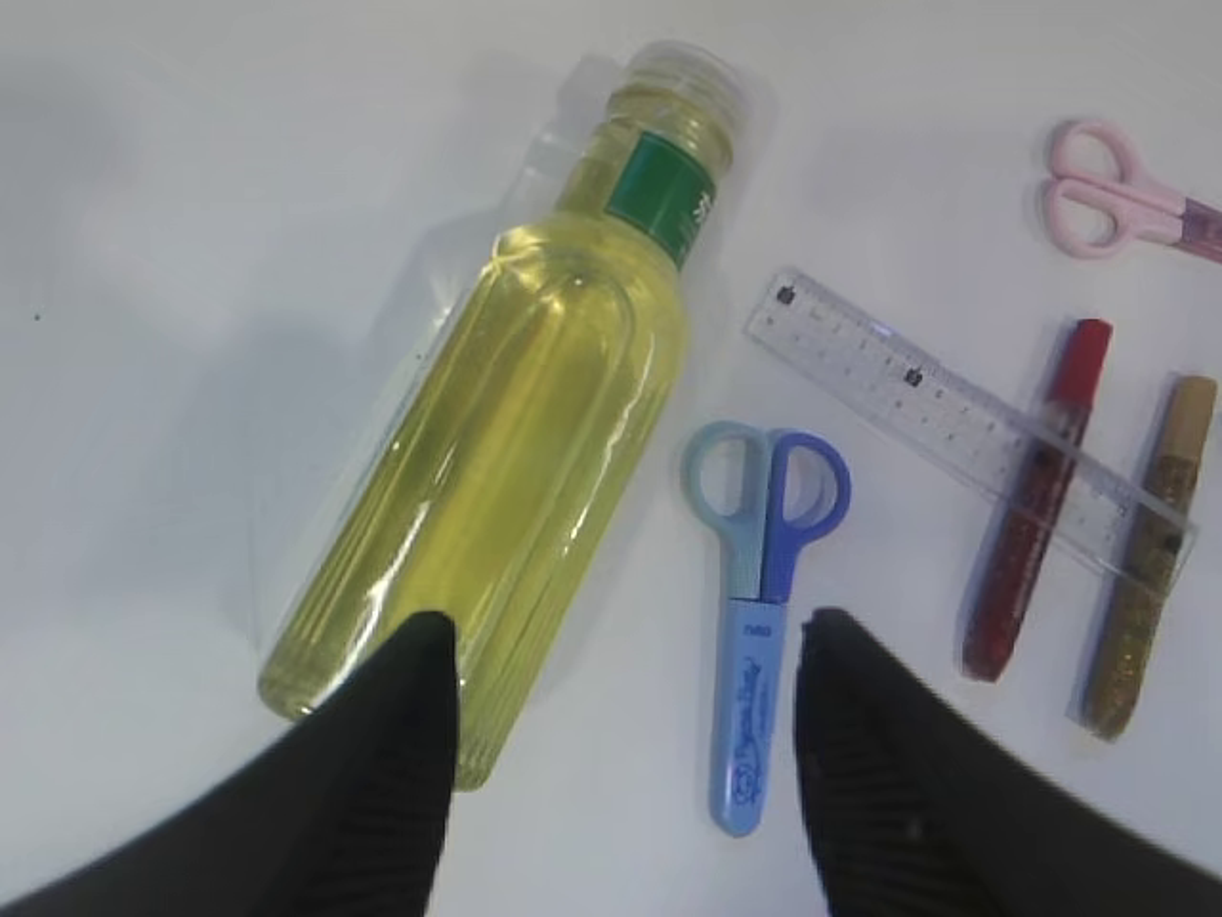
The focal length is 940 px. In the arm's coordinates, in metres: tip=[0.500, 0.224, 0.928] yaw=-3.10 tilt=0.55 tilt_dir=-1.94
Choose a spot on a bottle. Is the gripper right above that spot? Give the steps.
Bottle: pixel (485, 501)
Where the gripper would land: (516, 619)
Offset right in the picture ~ -0.008 m
Offset up in the picture ~ 0.028 m
Picture right, in the arm's axes = (cos(yaw), sin(yaw)) = (cos(-3.10), sin(-3.10)) = (-0.999, -0.042)
Picture up, in the arm's axes = (-sin(yaw), cos(yaw)) = (0.042, -0.999)
Move = offset right * picture right + offset up * picture up = -0.008 * (-0.999, -0.042) + 0.028 * (0.042, -0.999) = (0.009, -0.028) m
Target = tip + move = (0.500, 0.224) + (0.009, -0.028) = (0.509, 0.196) m
Distance to move = sqrt(0.009**2 + (-0.028)**2) = 0.029 m
Lined up (within 0.02 m)? 0.029 >= 0.02, so no
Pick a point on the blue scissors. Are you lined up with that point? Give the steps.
Blue scissors: pixel (760, 543)
Where the gripper would land: (516, 619)
Offset right in the picture ~ 0.082 m
Offset up in the picture ~ 0.020 m
Picture right, in the arm's axes = (cos(yaw), sin(yaw)) = (cos(-3.10), sin(-3.10)) = (-0.999, -0.042)
Picture up, in the arm's axes = (-sin(yaw), cos(yaw)) = (0.042, -0.999)
Move = offset right * picture right + offset up * picture up = 0.082 * (-0.999, -0.042) + 0.020 * (0.042, -0.999) = (-0.081, -0.023) m
Target = tip + move = (0.500, 0.224) + (-0.081, -0.023) = (0.419, 0.201) m
Distance to move = sqrt((-0.081)**2 + (-0.023)**2) = 0.084 m
Lined up (within 0.02 m)? 0.084 >= 0.02, so no
